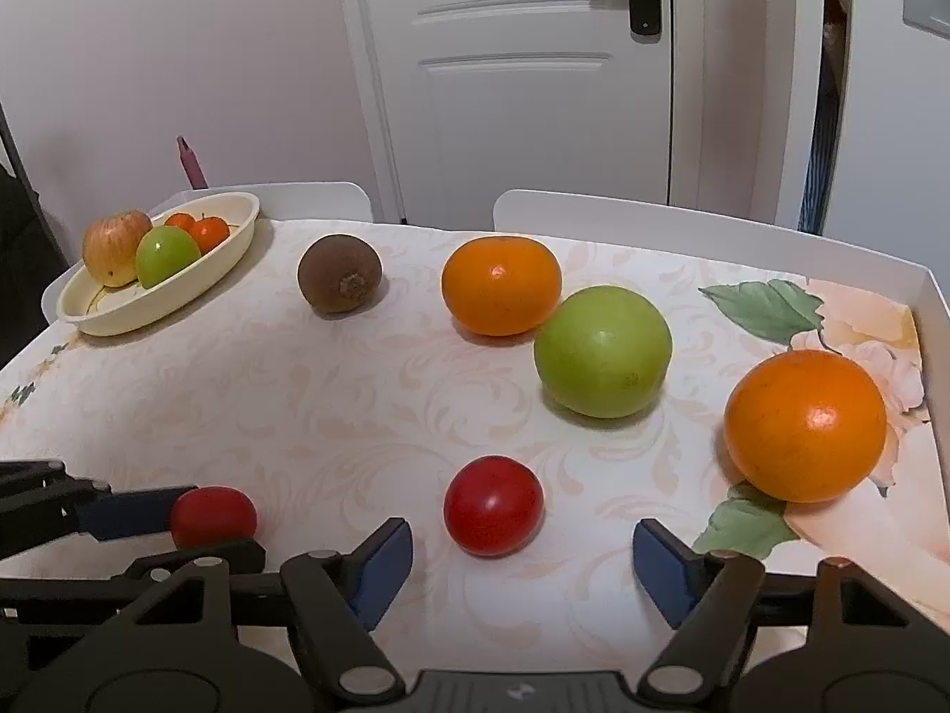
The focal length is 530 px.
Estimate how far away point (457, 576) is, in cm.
16.9
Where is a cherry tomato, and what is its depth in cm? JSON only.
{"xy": [494, 504], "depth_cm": 16.1}
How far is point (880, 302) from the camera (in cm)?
24.4
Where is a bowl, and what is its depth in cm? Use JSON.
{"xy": [159, 301], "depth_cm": 29.5}
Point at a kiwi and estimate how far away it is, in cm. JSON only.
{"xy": [342, 269], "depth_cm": 27.5}
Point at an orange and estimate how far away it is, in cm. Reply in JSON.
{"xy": [806, 414], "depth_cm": 15.0}
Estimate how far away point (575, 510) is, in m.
0.184
